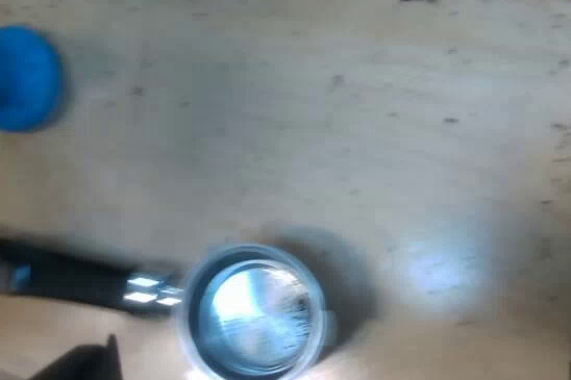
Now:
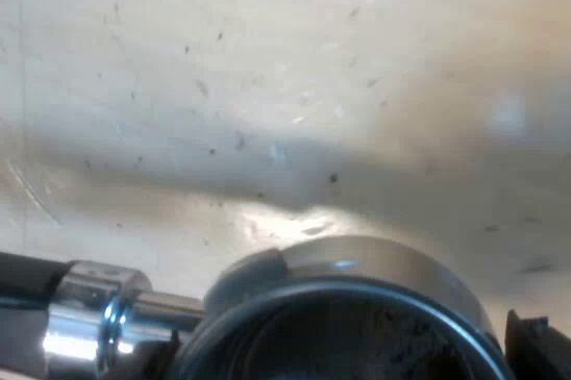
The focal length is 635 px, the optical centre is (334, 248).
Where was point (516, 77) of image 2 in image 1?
[443, 197]
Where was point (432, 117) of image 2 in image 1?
[390, 218]
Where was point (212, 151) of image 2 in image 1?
[242, 233]
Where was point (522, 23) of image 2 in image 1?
[447, 164]
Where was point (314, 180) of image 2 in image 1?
[309, 256]
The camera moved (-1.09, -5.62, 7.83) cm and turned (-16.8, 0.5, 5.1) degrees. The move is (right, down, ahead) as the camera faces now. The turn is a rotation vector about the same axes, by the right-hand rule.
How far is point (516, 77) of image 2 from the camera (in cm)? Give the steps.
Match in image 1: (443, 197)
Lens distortion: small
Without the rotation = (443, 197) rotated by (16.8, -0.5, -5.1) degrees = (431, -11)
Shift in y = -11 − 77 = -88 px
Pixels from centre = -11 − 248 = -259 px
Depth = (focal length × move down − pixels from centre × move ahead) ÷ shift = (635 × (-5.62) − (-259) × 7.83) ÷ (-88) = (-3568.7 − (-2027.97)) ÷ (-88) = -1540.73 ÷ (-88) = 17.5 cm
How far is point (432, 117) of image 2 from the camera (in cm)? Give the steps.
Match in image 1: (390, 218)
Lens distortion: small
Without the rotation = (390, 218) rotated by (16.8, -0.5, -5.1) degrees = (376, 18)
Shift in y = 18 − 117 = -99 px
Pixels from centre = 18 − 248 = -230 px
Depth = (focal length × move down − pixels from centre × move ahead) ÷ shift = (635 × (-5.62) − (-230) × 7.83) ÷ (-99) = (-3568.7 − (-1800.9)) ÷ (-99) = -1767.8 ÷ (-99) = 17.9 cm
